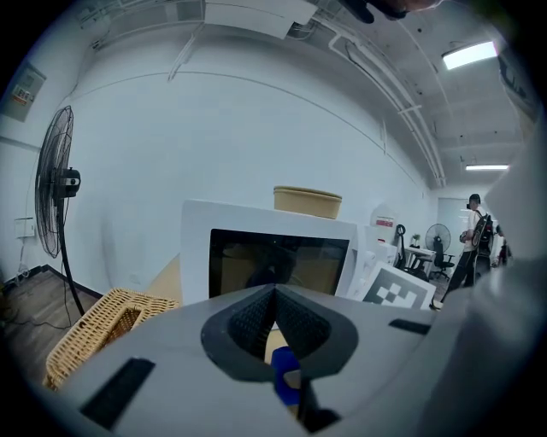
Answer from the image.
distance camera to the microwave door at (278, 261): 211mm
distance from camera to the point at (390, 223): 1210mm
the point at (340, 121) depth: 1207mm
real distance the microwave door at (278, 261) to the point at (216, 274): 101mm
